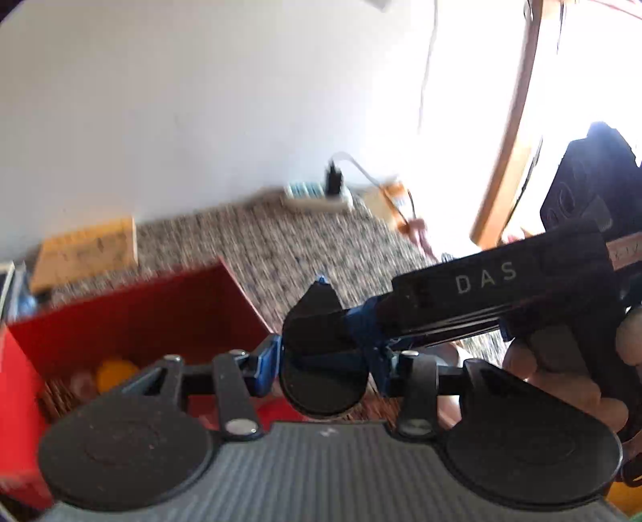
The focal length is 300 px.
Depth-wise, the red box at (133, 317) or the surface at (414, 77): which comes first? the red box at (133, 317)
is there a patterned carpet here yep
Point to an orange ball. (116, 374)
